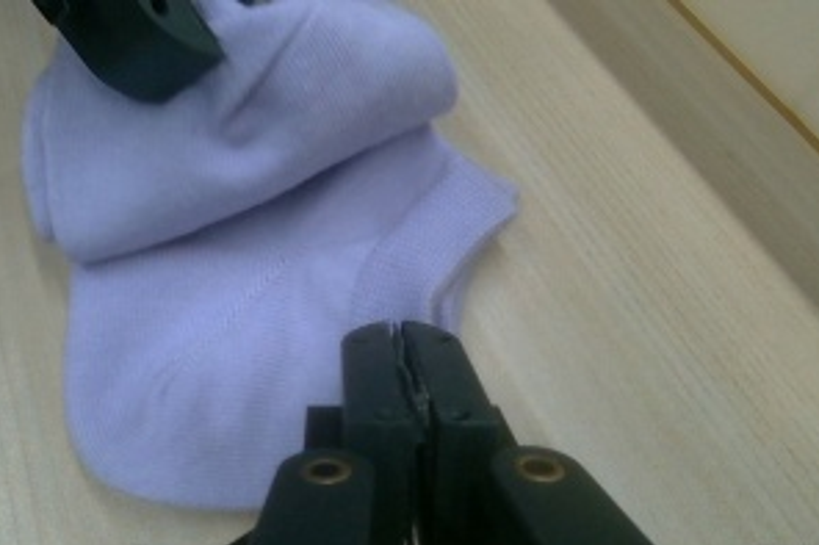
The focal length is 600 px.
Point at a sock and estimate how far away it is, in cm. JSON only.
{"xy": [208, 316], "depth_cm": 10.9}
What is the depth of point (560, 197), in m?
0.141
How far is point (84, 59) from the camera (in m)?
0.089
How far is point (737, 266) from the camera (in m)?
0.133
